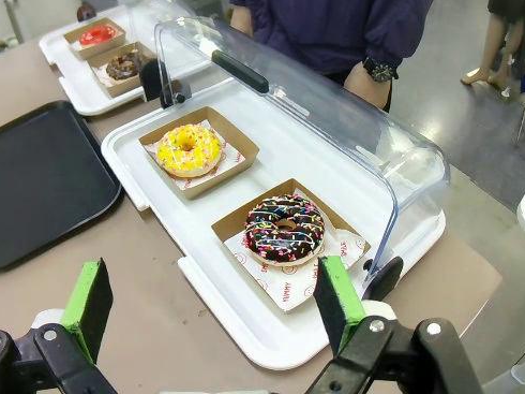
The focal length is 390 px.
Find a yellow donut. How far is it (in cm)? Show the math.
Position in the image: (190, 149)
Endpoints: (156, 151), (221, 151)
Span in pixels = 221 − 156 = 65 px
Real span ≈ 9.4 cm
Distance from the camera = focal length × real span / span in pixels = 390 × 9.4 / 65 = 56.4 cm
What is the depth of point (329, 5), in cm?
68.0
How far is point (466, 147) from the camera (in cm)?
169.6
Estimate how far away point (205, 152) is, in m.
0.54
